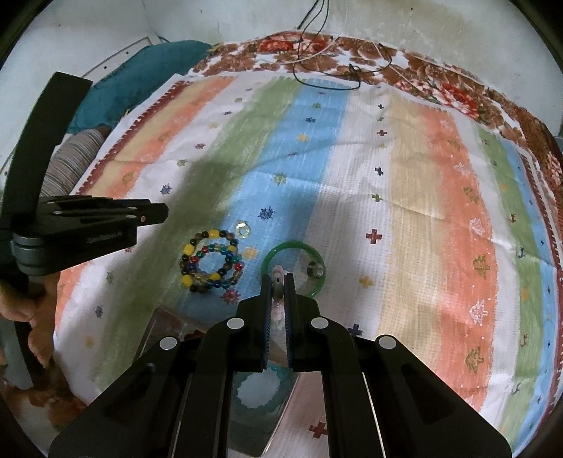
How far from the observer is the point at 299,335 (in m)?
0.074

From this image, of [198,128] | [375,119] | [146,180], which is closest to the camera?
[146,180]

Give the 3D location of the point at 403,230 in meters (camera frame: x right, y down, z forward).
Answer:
(0.159, 0.000, 0.249)

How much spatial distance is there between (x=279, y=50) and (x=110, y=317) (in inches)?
35.31

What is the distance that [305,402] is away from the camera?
0.543 feet

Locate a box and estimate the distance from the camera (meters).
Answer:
(176,323), 0.163 meters

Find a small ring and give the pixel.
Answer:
[314, 270]

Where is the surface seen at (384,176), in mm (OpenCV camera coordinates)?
(157, -82, 295)

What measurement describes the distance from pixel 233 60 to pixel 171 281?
2.547 ft

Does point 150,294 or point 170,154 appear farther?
point 170,154

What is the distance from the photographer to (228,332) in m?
0.072

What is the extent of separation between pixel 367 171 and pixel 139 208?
298 mm

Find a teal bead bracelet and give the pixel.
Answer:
[260, 388]

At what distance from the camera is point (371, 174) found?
297mm

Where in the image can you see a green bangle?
(294, 267)

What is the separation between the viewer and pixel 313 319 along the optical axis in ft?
0.262

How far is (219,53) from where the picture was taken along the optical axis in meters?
0.640

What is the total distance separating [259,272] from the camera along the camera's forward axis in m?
0.248

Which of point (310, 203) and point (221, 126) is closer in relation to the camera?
point (310, 203)

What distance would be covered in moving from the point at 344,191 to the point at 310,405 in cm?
26.7

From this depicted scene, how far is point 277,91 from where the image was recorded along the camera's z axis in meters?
0.459
